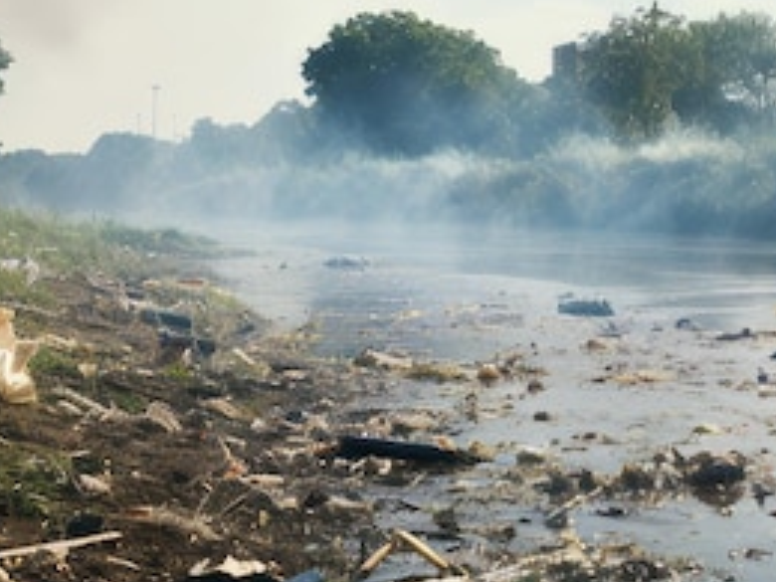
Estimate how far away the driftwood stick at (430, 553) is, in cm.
920.3
